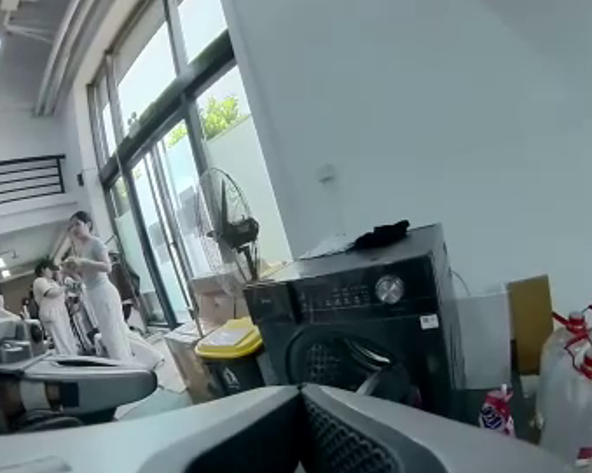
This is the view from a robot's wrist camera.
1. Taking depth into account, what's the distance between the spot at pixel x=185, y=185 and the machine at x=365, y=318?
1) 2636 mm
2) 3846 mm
1
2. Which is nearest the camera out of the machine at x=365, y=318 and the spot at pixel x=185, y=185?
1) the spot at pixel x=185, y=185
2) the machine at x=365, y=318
2
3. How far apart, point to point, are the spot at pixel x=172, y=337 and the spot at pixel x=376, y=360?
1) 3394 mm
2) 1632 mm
2
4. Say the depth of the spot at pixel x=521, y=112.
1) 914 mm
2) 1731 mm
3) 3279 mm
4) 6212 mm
1
